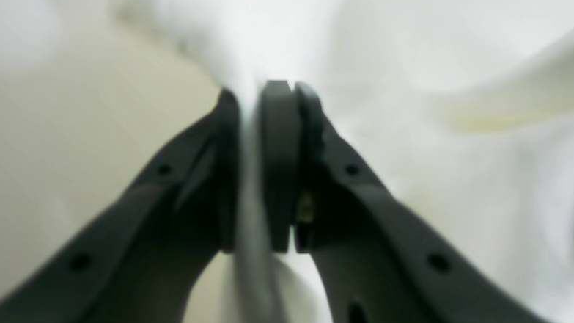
1. Need depth of the surface at (4, 246) from the camera. Roughly is fine. Tell me briefly.
0.16 metres or so.
2. Need depth of the surface at (134, 131) from the camera. Roughly is fine. Tell me briefly.
0.19 metres or so.
3. Need depth of the surface at (35, 256) from the camera. Roughly is fine. Tell me briefly.
0.16 metres or so.
